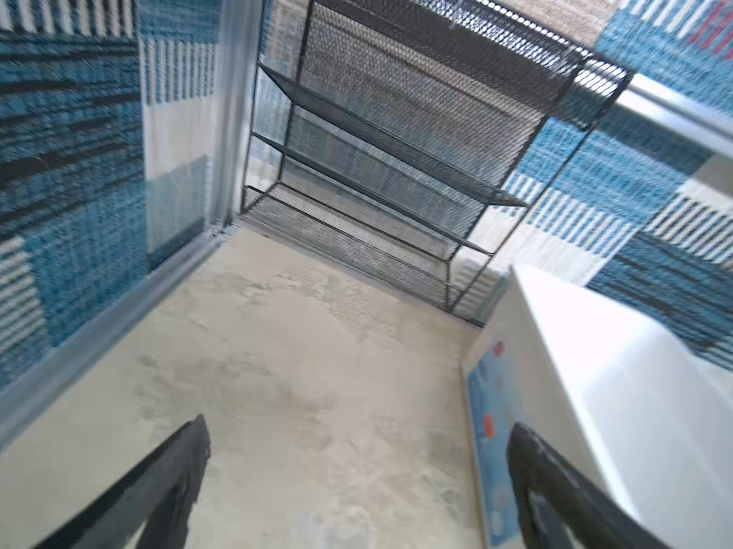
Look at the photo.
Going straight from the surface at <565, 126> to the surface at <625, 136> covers 0.077 metres.
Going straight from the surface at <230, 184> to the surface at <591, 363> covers 0.624 metres.
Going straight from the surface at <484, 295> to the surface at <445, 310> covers 0.075 metres.
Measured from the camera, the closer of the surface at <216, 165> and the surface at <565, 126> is the surface at <565, 126>.
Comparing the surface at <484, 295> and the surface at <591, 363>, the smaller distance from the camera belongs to the surface at <591, 363>.
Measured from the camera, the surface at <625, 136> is 0.421 metres away.
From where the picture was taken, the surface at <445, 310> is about 0.602 metres away.
